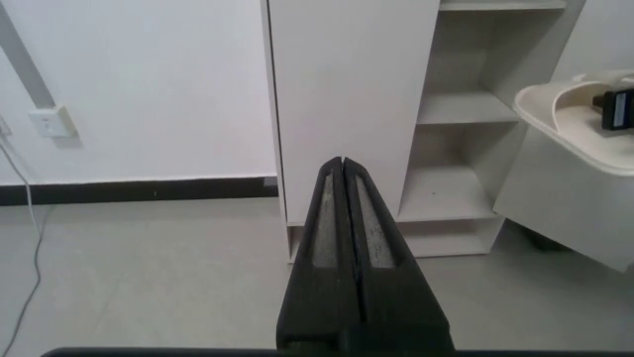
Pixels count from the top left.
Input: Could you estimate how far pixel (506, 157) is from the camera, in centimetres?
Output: 56.1 cm
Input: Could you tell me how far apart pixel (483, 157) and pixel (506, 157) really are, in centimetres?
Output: 8.5 cm
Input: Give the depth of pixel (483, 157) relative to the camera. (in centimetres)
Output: 64.5 cm
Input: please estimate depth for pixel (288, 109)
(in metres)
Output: 0.449 m
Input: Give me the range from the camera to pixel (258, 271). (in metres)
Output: 0.654 m
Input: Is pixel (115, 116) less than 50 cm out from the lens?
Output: nope
